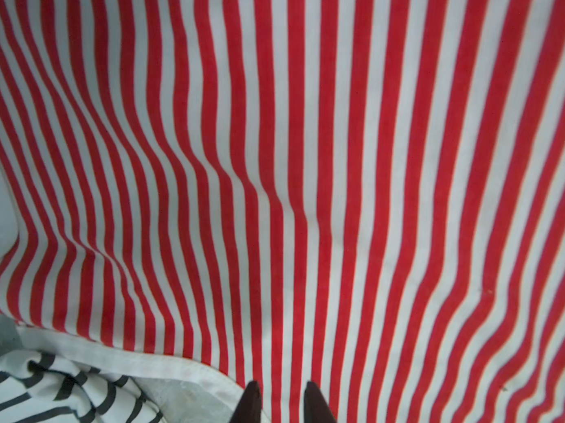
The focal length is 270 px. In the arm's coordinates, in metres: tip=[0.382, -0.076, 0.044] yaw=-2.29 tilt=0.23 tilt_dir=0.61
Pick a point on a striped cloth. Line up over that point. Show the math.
Striped cloth: at (356, 190)
Spot straight below the gripper: (301, 310)
Gap right in the picture ≈ 0.020 m
Gap up in the picture ≈ 0.056 m
Picture right, in the arm's axes = (cos(yaw), sin(yaw)) = (cos(-2.29), sin(-2.29)) = (-0.659, -0.752)
Picture up, in the arm's axes = (-sin(yaw), cos(yaw)) = (0.752, -0.659)
Move = gap right * picture right + gap up * picture up = 0.020 * (-0.659, -0.752) + 0.056 * (0.752, -0.659) = (0.029, -0.052) m
Goal = tip + move = (0.382, -0.076) + (0.029, -0.052) = (0.411, -0.128) m
Distance to move = sqrt(0.029^2 + (-0.052)^2) = 0.060 m
Lined up already (within 0.02 m)? 0.060 >= 0.02, so no
